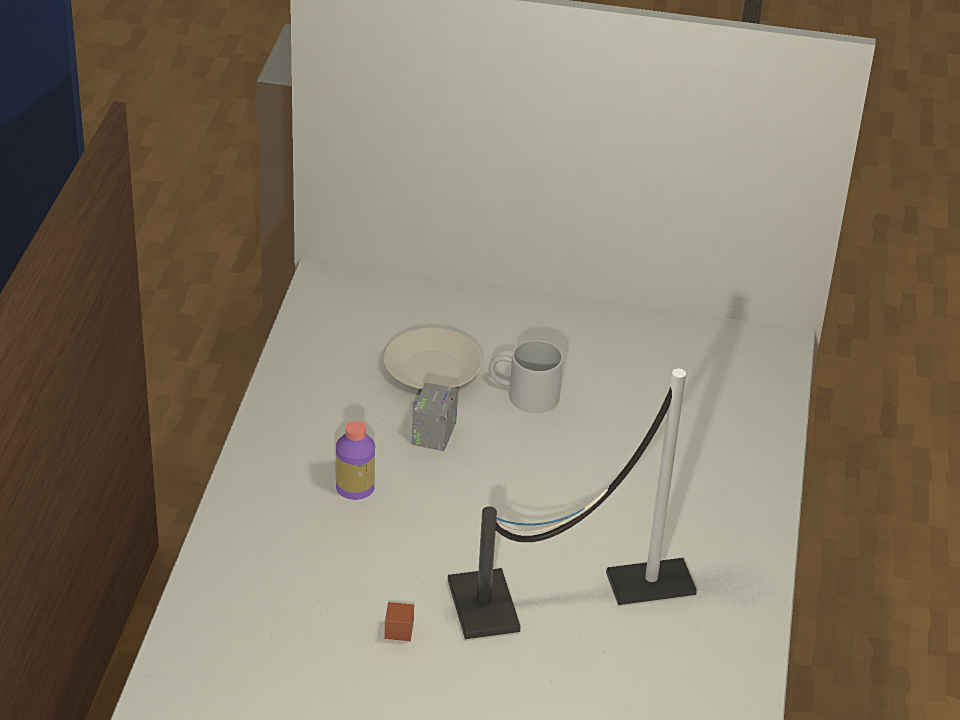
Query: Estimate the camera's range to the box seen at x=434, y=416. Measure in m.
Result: 3.19m
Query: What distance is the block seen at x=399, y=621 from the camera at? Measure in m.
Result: 2.90m
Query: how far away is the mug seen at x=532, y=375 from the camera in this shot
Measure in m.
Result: 3.26m
